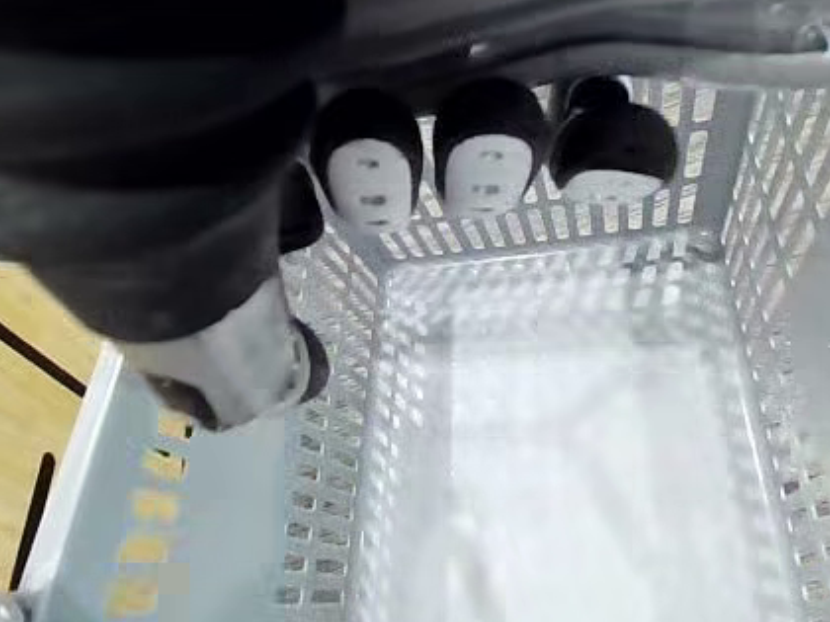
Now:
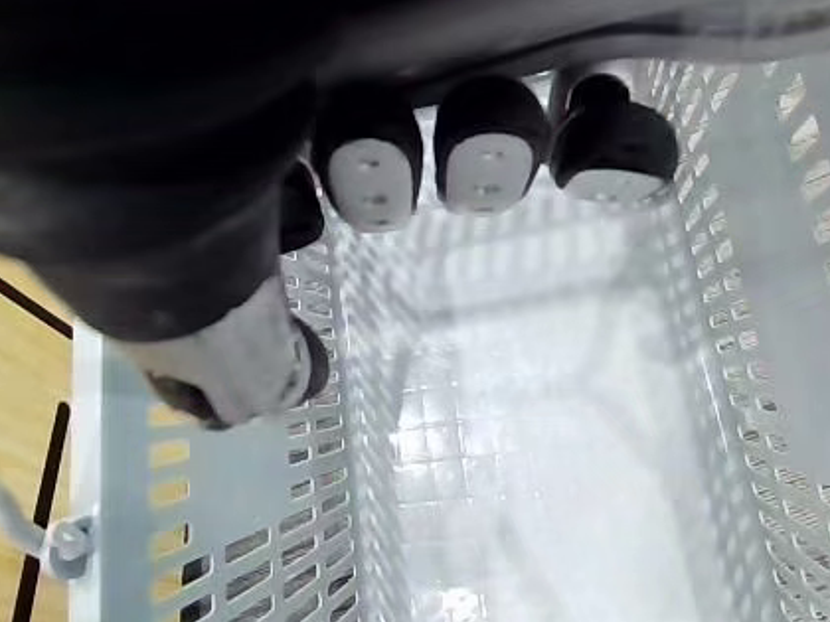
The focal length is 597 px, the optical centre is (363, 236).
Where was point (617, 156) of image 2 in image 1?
on the gripper
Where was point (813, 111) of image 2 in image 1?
out of view
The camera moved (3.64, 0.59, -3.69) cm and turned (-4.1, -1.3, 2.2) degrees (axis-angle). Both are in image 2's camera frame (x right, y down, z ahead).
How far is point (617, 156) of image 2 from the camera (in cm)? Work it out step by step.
Same point in image 1: it moves with the camera, so can't triangulate
Depth ≈ 9.3 cm
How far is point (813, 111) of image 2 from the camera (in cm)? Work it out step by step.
Same point in image 1: out of view, so can't triangulate
Depth ≈ 15.2 cm
